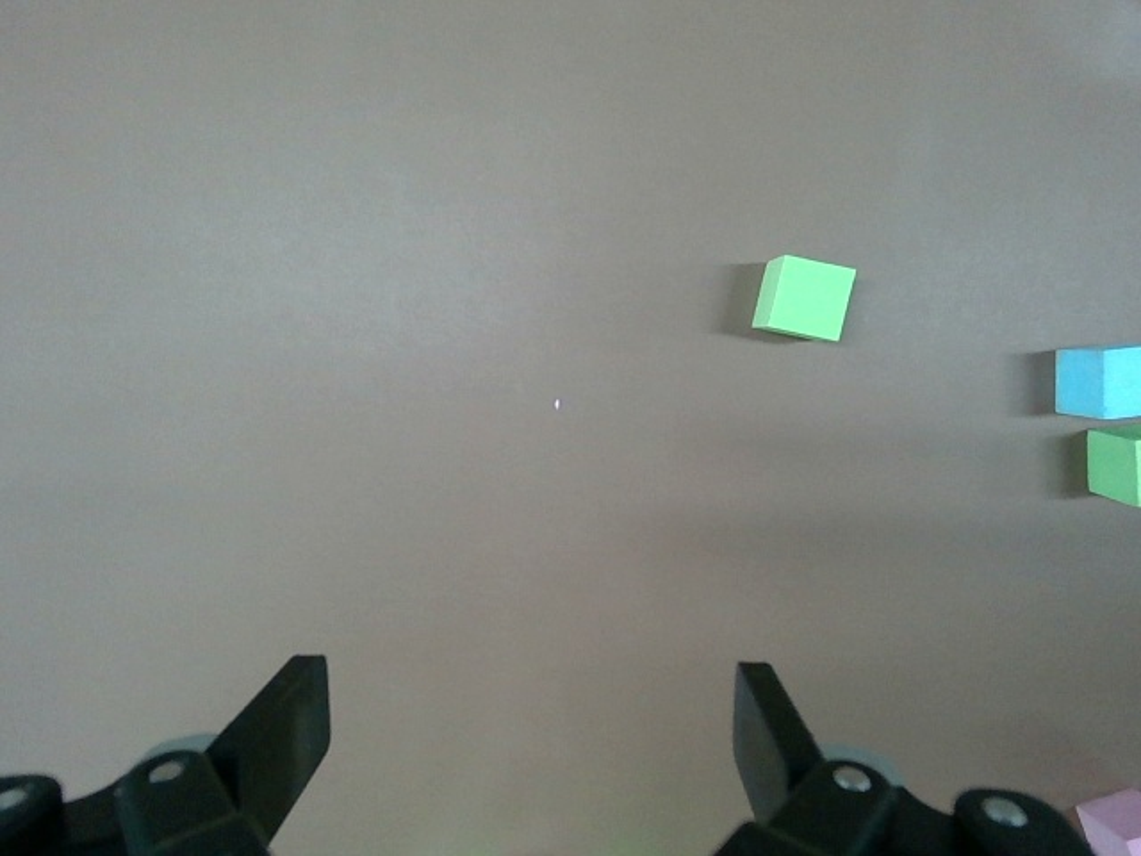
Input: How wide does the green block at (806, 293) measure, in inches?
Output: 3
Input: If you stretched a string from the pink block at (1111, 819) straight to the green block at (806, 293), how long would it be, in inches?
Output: 23
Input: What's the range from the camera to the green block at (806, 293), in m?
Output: 0.57
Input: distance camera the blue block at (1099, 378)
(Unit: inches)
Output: 23
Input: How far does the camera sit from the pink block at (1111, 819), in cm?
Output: 66
